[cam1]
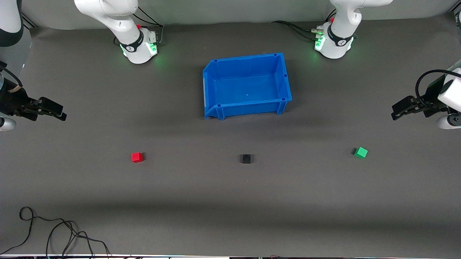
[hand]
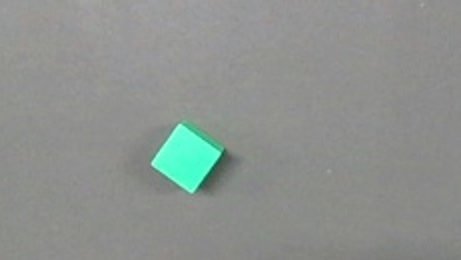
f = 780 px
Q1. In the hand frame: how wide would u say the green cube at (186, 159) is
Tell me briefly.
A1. The real width of the green cube at (186, 159) is roughly 38mm.

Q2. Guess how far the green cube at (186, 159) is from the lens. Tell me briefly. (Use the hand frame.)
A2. The distance between the lens and the green cube at (186, 159) is 551mm.

